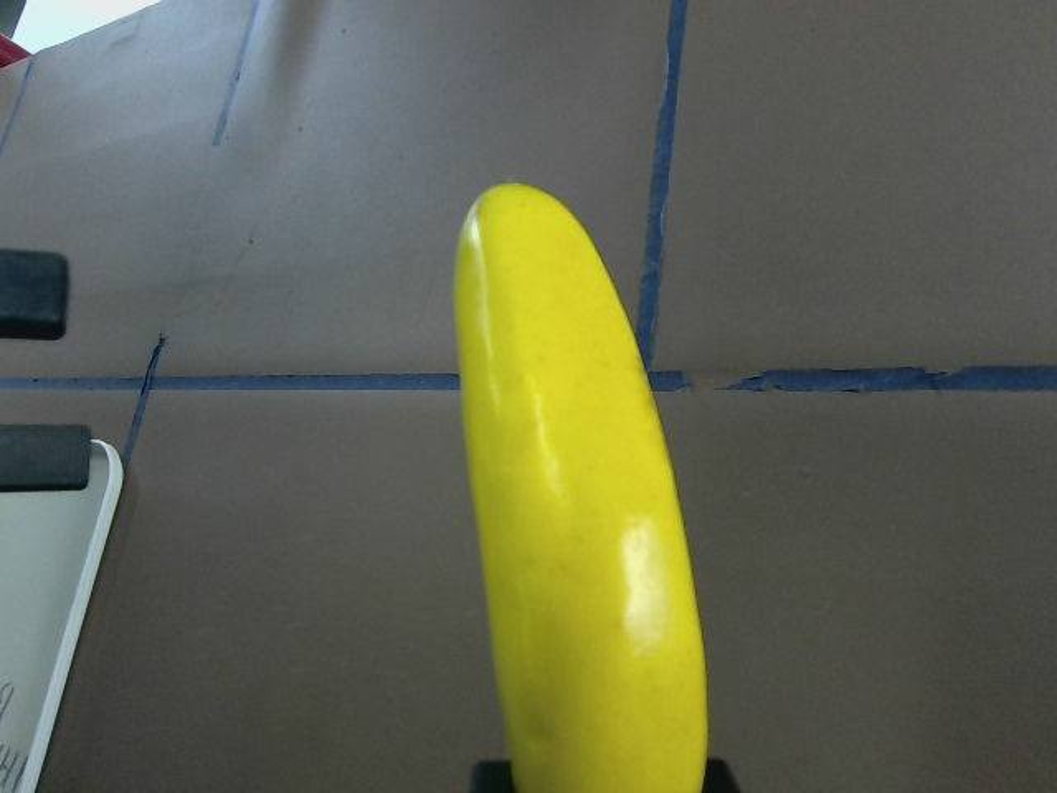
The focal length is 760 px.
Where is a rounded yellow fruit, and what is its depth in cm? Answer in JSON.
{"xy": [588, 579], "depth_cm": 12.4}
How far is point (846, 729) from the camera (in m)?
0.292
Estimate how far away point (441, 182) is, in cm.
48.8
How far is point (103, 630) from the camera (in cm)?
52.2
